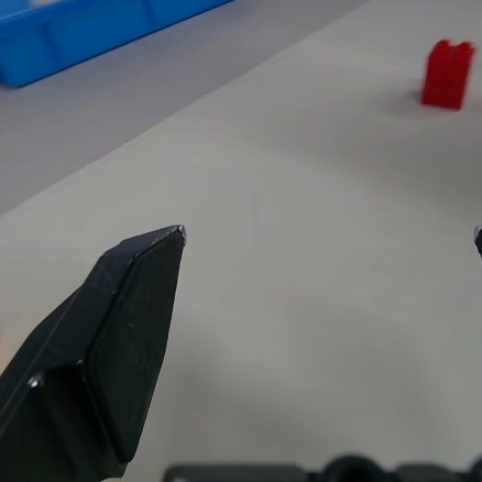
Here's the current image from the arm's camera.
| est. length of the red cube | 5 cm |
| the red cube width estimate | 3 cm |
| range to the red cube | 31 cm |
